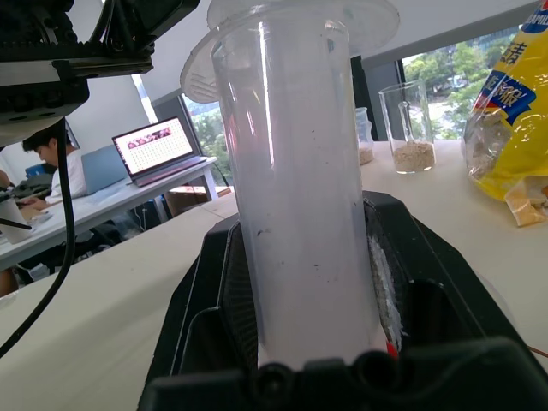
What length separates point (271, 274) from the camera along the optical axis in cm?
7.9

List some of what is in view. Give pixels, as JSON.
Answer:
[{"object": "clear syringe", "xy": [299, 188]}]

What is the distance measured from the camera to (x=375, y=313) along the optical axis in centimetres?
8.2

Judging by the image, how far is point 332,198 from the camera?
77mm

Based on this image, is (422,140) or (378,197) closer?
(378,197)

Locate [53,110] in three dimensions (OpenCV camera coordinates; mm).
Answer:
(-92, -40, 144)

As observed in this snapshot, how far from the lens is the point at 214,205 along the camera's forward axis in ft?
2.126

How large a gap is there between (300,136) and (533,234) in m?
0.280

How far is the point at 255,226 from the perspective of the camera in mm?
80

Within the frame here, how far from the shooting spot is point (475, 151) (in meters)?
0.318

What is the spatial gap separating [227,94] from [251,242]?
1.39 inches

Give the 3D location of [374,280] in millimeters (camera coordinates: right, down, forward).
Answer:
(25, 18, 81)

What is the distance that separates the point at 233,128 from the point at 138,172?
1.342 metres

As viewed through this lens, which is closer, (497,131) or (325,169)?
(325,169)

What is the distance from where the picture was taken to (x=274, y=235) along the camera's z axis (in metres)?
0.077

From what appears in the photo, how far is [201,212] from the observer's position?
63.2 cm

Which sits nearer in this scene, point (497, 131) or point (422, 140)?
point (497, 131)

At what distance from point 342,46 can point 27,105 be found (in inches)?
5.17
